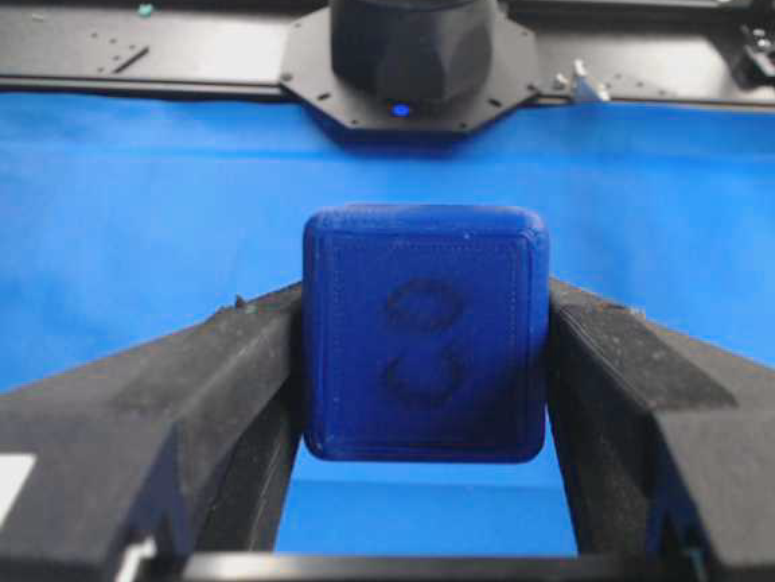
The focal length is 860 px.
**Question:** How wide does the hand have to open to take the blue block at pixel (425,298)? Tell me briefly.
**Answer:** 4 centimetres wide.

